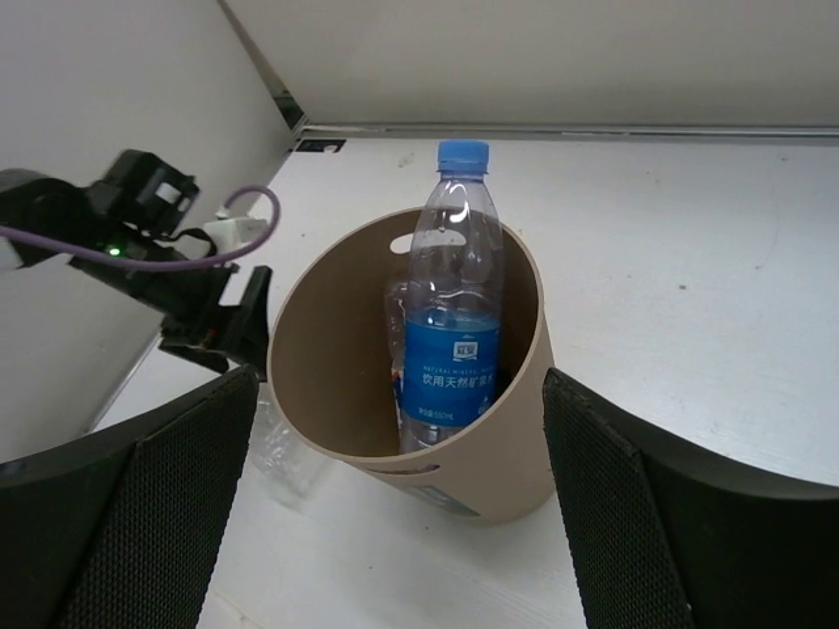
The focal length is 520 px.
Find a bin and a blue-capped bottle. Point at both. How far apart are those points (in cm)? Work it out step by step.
Bin: pixel (488, 475), depth ≈ 34.0 cm
Blue-capped bottle: pixel (455, 267), depth ≈ 32.1 cm
Offset across the image ≈ 13.7 cm
Depth offset = 34.0 − 32.1 = 1.9 cm
Straight-line distance = √(offset across the image² + depth offset²) = √(13.7² + 1.9²) = 13.8 cm
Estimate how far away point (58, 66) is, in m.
0.685
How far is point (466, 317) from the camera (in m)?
0.321
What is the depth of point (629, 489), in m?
0.086
